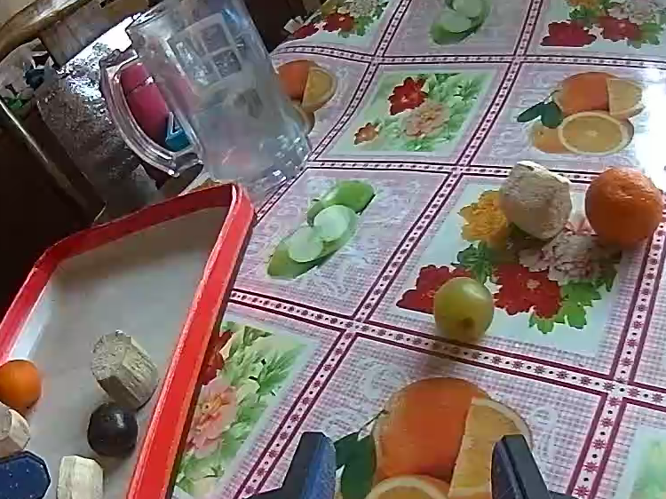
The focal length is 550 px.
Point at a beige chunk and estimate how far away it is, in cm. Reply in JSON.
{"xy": [537, 199], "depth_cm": 24.4}
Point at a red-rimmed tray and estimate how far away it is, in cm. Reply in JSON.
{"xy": [198, 354], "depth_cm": 25.8}
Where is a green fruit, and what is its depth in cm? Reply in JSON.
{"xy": [464, 308], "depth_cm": 21.9}
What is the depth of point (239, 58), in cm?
31.3
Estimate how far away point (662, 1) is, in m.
0.34
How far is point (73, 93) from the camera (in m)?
0.63
